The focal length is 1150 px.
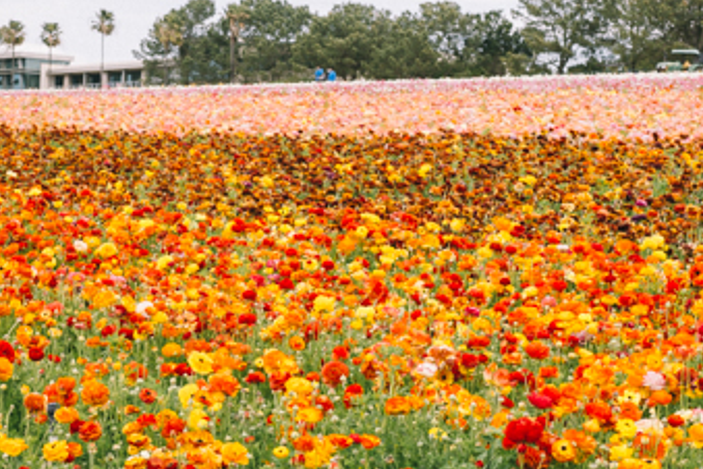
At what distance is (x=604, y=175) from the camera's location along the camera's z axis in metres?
11.7

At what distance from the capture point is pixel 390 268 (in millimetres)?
8149

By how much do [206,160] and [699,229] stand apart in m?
5.83

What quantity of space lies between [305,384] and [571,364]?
228 centimetres

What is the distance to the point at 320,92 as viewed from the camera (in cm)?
2861

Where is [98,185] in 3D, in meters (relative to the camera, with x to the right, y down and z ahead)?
(-2.77, -0.53, 12.46)

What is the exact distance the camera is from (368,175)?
41.0 feet

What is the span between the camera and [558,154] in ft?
42.8

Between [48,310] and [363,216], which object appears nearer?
[48,310]

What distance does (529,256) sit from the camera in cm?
684

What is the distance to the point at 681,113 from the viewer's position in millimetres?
17976

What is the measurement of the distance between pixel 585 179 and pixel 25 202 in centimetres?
541

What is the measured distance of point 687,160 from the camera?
12.1m

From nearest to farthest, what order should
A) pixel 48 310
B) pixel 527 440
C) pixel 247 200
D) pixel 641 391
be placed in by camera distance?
pixel 527 440 < pixel 641 391 < pixel 48 310 < pixel 247 200

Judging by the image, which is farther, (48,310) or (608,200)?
(608,200)

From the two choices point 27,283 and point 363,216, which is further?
point 363,216

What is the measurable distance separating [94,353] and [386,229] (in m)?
2.86

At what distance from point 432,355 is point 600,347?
143cm

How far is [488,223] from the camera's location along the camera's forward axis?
31.3 ft

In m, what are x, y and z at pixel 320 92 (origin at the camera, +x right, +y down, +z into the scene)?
(-0.78, -3.50, 28.61)

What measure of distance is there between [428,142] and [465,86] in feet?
48.6

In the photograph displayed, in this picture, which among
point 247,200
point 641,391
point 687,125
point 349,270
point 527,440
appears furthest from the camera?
point 687,125

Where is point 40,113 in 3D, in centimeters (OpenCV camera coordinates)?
(-653, -254, 2395)
